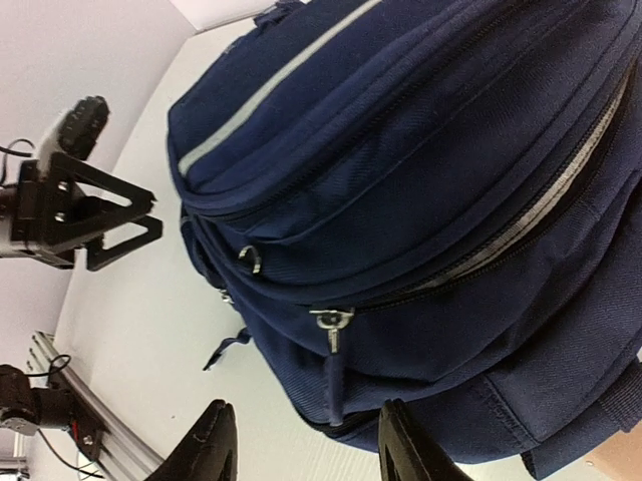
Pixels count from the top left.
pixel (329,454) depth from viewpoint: 25.5 cm
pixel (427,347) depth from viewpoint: 11.2 cm
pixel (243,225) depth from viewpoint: 11.4 cm
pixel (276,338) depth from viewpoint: 13.1 cm
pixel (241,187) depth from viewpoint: 10.5 cm
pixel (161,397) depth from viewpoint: 35.1 cm
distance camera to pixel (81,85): 50.3 cm
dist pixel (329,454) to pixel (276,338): 19.1 cm
